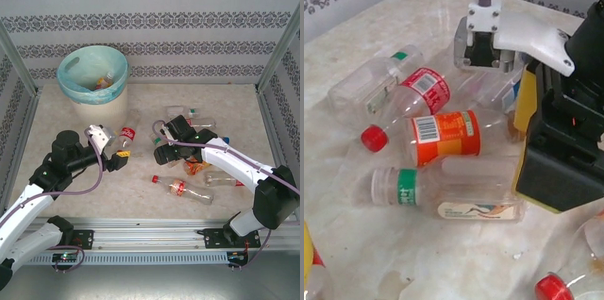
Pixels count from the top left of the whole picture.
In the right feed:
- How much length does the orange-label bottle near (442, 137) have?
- approx. 7.6 cm
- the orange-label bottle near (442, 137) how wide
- approx. 4.8 cm
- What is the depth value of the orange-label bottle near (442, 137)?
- approx. 42.3 cm
